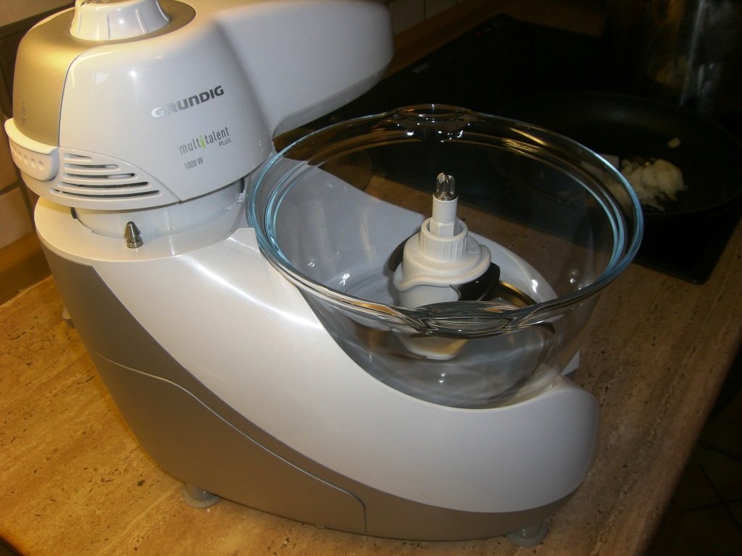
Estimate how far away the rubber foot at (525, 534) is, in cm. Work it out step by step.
Edges: (508, 539), (546, 524)
Physical span ≈ 2.7 cm
Span in the image = sqrt((546 - 508)^2 + (539 - 524)^2) = 41 px
Focal length ≈ 810 px
Depth = focal length * physical span / span in the image = 810 * 2.7 / 41 = 53.3 cm
